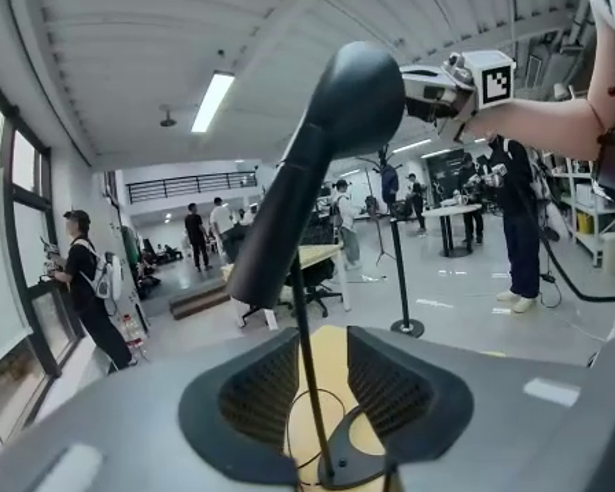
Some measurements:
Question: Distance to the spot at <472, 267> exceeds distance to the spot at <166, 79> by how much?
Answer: about 0.80 m

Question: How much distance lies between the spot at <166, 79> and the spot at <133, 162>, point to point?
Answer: about 2.40 m

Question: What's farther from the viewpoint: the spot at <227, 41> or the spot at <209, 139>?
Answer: the spot at <209, 139>

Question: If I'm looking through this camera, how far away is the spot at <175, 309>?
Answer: about 3.13 m

